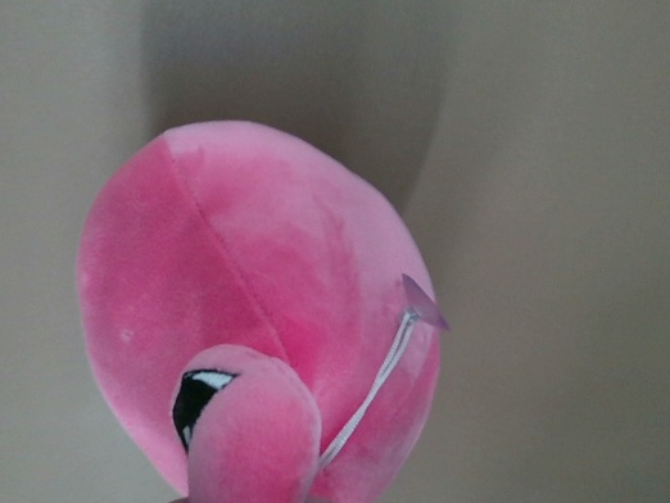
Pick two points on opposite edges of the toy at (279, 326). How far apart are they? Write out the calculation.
Actual size ≈ 13.2 cm
Endpoints: (118, 417), (416, 251)
Apparent size = √((416 - 118)² + (417 - 251)²) = 341 px
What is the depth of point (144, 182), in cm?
18.1
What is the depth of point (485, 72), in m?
0.28
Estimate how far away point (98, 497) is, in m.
0.43
